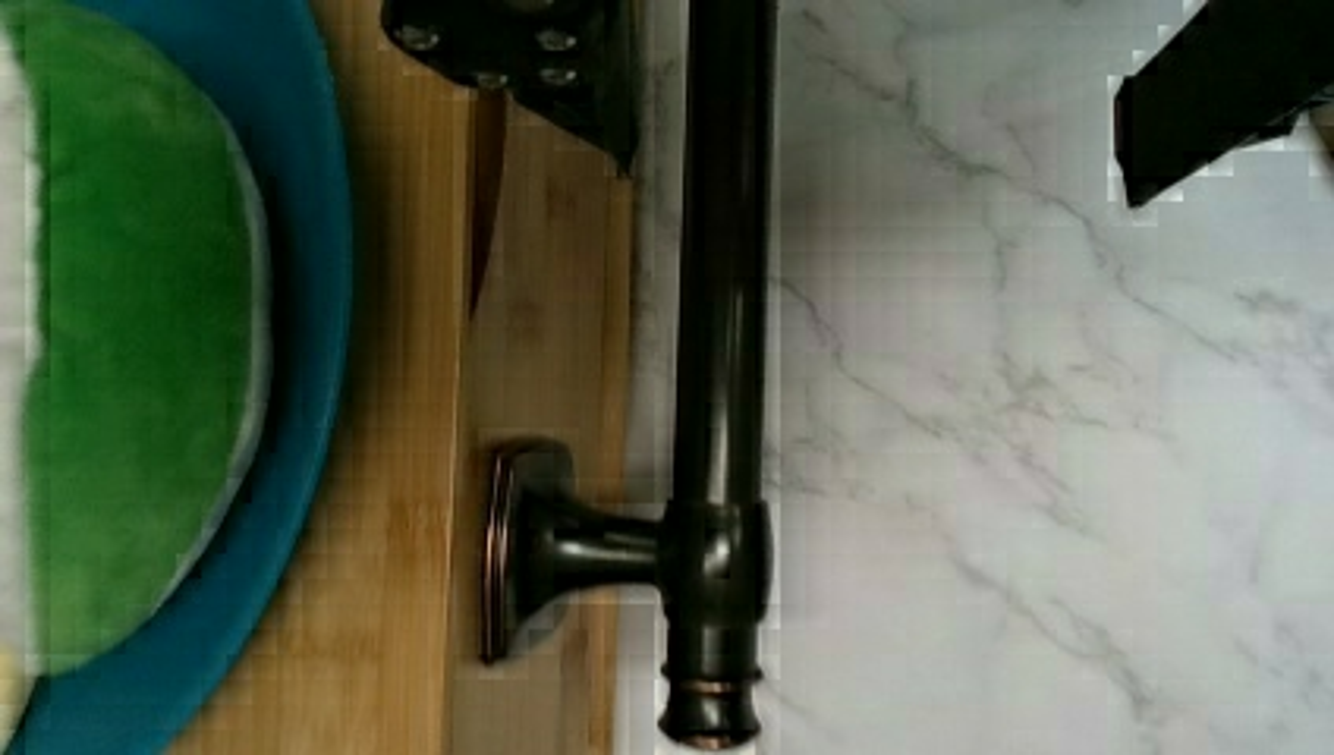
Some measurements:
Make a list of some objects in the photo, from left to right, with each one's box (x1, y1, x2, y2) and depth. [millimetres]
- green plush toy: [0, 0, 267, 749], 157 mm
- blue plate: [9, 0, 352, 755], 193 mm
- dark bronze bar handle: [381, 0, 777, 749], 225 mm

